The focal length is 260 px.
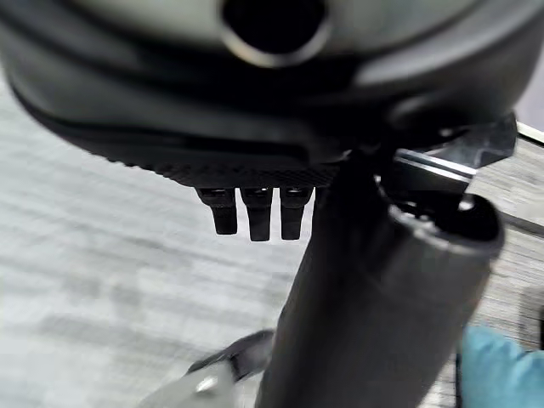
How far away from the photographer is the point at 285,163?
0.07 metres

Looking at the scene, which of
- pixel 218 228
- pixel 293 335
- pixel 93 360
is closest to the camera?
pixel 293 335

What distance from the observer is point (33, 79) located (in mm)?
50

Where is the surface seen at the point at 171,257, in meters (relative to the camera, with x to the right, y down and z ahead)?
(-0.255, 0.099, 0.582)

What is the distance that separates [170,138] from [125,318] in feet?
2.02

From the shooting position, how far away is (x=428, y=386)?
0.09 m

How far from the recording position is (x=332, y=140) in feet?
0.20

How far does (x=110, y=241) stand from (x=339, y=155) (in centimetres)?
64.8

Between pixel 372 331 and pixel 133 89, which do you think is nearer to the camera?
pixel 133 89

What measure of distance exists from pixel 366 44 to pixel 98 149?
0.212 feet

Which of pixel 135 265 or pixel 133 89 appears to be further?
pixel 135 265

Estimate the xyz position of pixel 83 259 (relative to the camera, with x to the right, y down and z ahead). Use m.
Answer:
(-0.432, 0.098, 0.555)

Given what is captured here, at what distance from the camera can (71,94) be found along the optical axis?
0.05m

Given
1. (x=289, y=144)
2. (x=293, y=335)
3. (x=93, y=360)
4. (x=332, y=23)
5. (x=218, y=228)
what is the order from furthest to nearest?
(x=93, y=360) → (x=218, y=228) → (x=293, y=335) → (x=289, y=144) → (x=332, y=23)

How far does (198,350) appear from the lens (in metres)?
0.54

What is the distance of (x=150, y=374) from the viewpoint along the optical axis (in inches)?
20.42

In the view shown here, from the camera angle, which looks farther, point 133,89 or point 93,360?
point 93,360

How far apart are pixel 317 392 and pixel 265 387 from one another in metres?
0.04

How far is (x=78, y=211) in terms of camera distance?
57.6cm

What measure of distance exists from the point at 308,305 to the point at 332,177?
4.3cm

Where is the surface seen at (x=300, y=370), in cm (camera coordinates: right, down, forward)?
(0.6, 5.8, 9.7)

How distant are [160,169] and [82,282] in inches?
24.81

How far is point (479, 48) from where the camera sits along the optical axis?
43 millimetres
